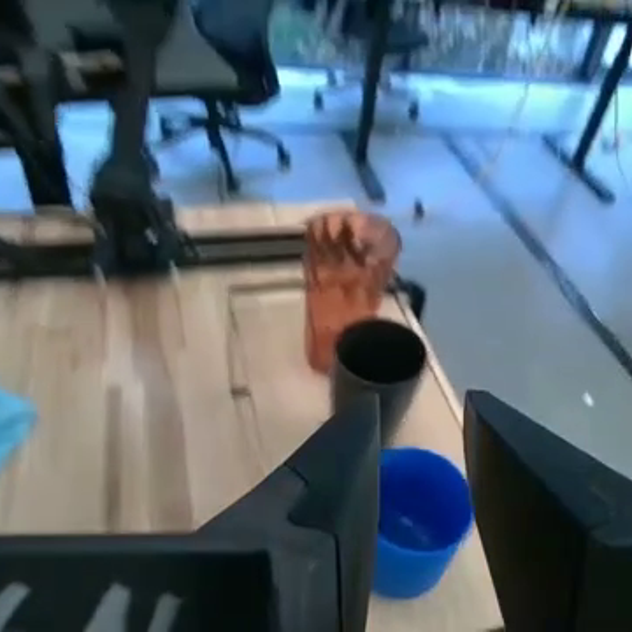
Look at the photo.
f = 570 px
The black cup at pixel x=381, y=348 lies at roughly 19.3 inches from the camera.
